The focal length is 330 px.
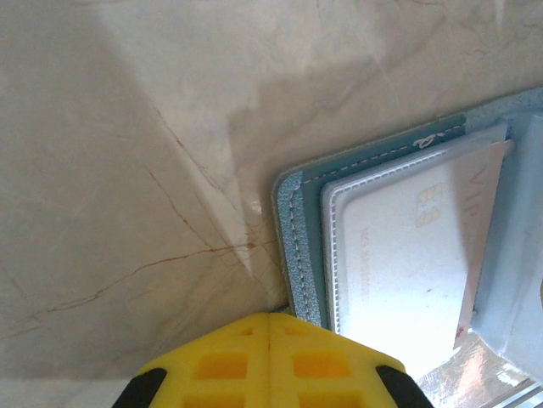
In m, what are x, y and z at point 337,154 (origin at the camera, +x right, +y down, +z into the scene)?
(0.017, -0.012, 0.080)

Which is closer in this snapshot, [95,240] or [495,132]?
[95,240]

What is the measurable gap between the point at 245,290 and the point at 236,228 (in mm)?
19

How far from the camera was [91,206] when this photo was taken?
0.204 ft

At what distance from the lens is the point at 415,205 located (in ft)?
0.295

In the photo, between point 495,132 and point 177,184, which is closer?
point 177,184

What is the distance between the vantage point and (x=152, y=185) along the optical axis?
65 mm

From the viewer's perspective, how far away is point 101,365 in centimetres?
7.7

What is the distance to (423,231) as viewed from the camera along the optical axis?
0.096 metres

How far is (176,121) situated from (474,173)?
0.084 meters

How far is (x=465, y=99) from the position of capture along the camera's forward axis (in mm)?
92

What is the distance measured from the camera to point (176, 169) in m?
0.066

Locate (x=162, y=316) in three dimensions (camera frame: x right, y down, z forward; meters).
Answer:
(-0.025, 0.026, 0.079)

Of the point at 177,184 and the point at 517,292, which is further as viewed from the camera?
the point at 517,292

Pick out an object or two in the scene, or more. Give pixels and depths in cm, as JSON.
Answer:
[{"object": "thin pale pinkish-white credit card", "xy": [399, 255], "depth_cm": 9.6}]

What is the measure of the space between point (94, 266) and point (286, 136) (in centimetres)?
4.8

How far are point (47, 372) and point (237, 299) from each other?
4.4cm

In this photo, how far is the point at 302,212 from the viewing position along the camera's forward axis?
79mm
